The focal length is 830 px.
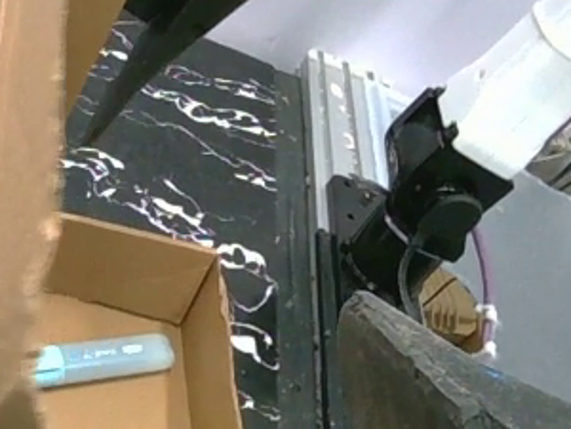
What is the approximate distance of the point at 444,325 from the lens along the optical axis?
0.655 meters

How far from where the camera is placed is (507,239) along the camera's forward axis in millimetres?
791

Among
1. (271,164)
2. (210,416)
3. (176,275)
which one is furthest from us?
(271,164)

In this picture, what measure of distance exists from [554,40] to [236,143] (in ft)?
0.892

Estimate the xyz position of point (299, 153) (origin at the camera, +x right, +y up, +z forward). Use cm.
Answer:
(1.0, 5.4, 73.4)

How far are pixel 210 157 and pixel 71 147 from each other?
0.121m

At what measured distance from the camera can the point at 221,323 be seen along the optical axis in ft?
1.587

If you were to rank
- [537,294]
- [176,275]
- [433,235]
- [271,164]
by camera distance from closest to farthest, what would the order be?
[176,275], [433,235], [271,164], [537,294]

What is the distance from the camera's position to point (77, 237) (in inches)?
18.55

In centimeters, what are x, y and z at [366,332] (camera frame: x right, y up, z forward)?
(1.2, -1.8, 12.7)

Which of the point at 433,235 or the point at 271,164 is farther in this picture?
the point at 271,164

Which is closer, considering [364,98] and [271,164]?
[271,164]

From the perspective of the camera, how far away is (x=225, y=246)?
60.1cm

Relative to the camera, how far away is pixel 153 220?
583 millimetres

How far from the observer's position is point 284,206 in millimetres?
669

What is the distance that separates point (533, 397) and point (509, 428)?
1.4 centimetres

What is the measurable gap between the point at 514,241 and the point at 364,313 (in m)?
0.691

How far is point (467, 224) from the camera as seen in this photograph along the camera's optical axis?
1.874 feet

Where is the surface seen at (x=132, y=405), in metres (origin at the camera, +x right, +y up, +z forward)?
(-0.089, -0.110, 0.469)

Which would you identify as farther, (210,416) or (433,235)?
(433,235)

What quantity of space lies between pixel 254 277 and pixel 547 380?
252 mm

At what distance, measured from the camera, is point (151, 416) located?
0.470 m

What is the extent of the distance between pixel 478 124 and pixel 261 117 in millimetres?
247
